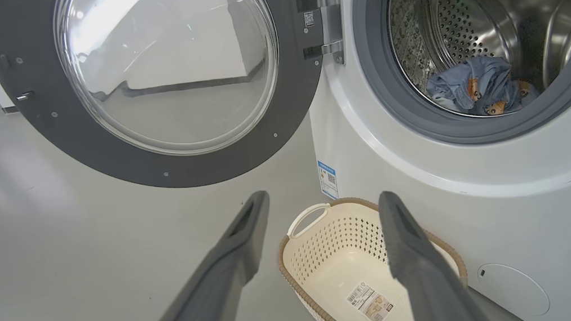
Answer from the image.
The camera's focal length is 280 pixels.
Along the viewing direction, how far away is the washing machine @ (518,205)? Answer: Approximately 323 millimetres.
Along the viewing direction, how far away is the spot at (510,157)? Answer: Approximately 322 millimetres.
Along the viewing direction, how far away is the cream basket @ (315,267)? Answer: Approximately 578 millimetres.
